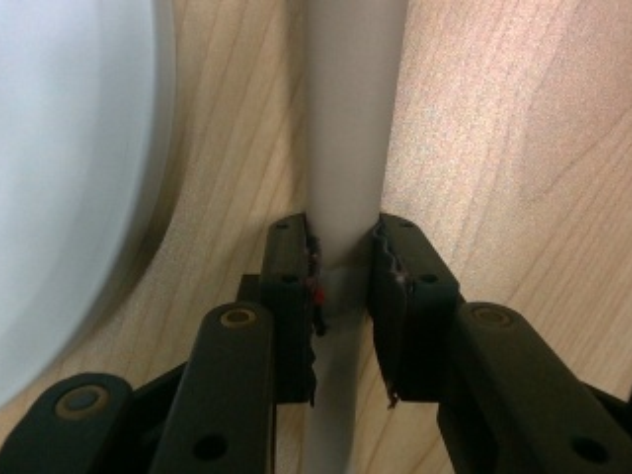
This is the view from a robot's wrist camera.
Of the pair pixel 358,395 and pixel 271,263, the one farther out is pixel 358,395.
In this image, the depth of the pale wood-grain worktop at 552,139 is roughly 4.2 in.
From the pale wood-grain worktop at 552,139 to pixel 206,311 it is 3.8 in.
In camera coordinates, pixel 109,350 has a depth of 4.5 in.
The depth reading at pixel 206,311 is 4.4 in.
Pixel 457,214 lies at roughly 4.3 in from the camera.
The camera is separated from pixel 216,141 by 4.1 in.
